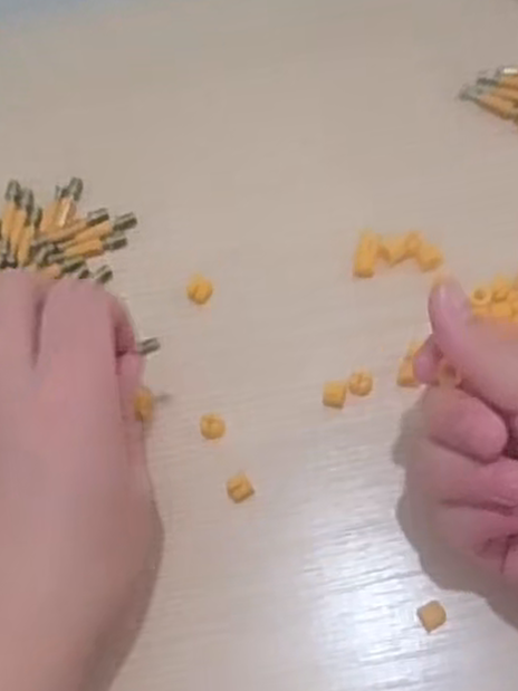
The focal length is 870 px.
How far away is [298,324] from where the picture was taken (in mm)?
411

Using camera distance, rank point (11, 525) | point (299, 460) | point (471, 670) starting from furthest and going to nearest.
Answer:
point (299, 460)
point (471, 670)
point (11, 525)

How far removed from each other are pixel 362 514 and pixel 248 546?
2.02 inches

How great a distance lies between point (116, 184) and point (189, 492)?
16.1 centimetres

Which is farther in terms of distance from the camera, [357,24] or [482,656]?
[357,24]

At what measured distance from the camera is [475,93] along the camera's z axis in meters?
0.45

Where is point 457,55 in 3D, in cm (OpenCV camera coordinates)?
(10.1, -14.3, 46.0)

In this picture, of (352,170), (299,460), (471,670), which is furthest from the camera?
(352,170)

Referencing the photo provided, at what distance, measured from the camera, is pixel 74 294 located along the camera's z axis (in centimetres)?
32.8

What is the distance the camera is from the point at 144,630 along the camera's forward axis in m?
0.36

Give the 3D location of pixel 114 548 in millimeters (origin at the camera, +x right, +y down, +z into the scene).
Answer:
(-53, 74, 314)

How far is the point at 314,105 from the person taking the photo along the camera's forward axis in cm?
45.5

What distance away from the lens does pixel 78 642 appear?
0.998ft

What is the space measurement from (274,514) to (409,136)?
198mm

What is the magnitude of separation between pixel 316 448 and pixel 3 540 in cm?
14.1

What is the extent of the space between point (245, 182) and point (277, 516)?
16.8 cm

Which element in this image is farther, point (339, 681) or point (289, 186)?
point (289, 186)

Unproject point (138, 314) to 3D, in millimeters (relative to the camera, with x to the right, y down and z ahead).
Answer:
(-55, -13, 417)

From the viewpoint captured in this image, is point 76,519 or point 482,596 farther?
point 482,596

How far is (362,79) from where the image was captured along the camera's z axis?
0.46m

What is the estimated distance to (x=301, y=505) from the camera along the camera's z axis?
1.220 feet

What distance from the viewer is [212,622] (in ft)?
1.17

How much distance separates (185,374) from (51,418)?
101 millimetres
